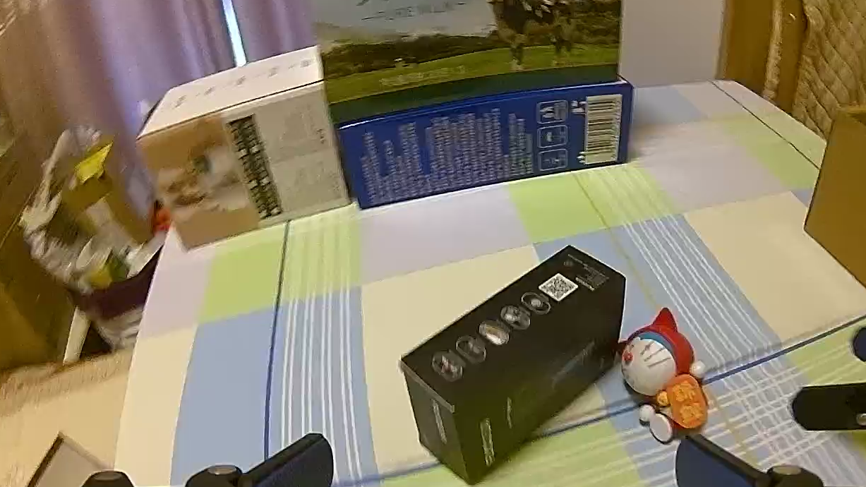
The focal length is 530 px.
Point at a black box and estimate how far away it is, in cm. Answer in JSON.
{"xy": [513, 358], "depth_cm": 25.7}
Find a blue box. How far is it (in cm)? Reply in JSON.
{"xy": [486, 147], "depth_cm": 48.0}
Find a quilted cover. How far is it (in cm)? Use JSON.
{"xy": [851, 54], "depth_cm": 65.1}
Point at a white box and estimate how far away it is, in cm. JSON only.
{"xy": [245, 167], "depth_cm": 42.8}
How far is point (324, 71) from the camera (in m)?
0.391
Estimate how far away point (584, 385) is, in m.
0.327
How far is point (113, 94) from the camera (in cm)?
108.5
